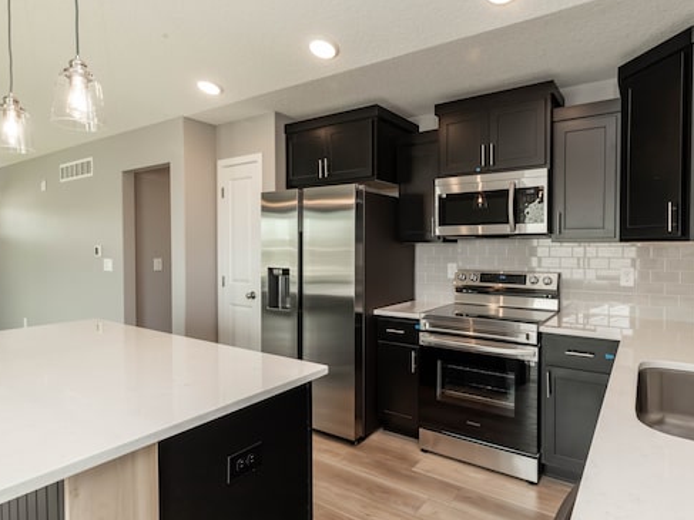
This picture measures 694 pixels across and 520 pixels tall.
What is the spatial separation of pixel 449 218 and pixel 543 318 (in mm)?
909

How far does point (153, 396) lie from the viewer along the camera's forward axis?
128cm

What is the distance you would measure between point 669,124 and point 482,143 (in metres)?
1.07

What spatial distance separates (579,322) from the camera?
235 centimetres

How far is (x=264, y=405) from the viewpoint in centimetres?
135

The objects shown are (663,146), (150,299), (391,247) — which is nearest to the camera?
(663,146)

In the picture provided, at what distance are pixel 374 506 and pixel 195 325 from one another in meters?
2.24

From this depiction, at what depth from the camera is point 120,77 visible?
3330 mm

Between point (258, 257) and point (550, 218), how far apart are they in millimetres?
2276

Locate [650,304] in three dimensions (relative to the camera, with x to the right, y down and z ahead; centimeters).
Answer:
(191, 28, 242)

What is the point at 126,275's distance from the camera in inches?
174

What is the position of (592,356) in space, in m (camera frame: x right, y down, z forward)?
(1.34, 0.53, 2.13)

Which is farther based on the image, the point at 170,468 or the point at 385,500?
the point at 385,500

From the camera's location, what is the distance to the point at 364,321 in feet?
9.58

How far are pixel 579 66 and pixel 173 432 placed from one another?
2.72 meters

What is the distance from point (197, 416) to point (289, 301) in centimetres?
207

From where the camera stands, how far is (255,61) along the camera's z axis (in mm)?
2716

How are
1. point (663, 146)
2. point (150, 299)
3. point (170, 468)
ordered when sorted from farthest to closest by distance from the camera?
1. point (150, 299)
2. point (663, 146)
3. point (170, 468)

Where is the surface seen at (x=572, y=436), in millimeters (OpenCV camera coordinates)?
(1275, 998, 2223)

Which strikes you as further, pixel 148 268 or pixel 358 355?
pixel 148 268

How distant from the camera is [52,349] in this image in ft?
6.27

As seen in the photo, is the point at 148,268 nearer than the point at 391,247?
No

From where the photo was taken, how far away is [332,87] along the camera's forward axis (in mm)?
2866
